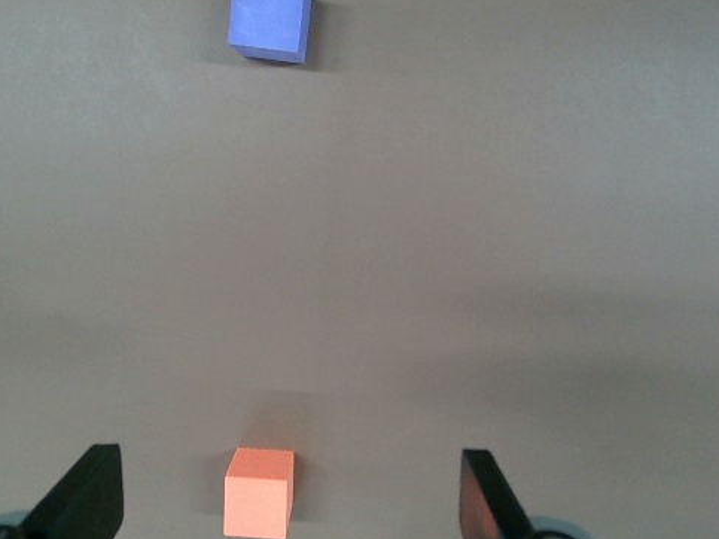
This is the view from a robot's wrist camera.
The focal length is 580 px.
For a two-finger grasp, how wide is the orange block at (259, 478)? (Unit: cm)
6.6 centimeters.
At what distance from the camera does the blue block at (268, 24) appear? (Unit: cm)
47.7 centimeters.
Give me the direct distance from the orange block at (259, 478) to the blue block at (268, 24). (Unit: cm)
41.2 centimeters.
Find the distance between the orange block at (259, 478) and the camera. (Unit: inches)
21.6 inches.
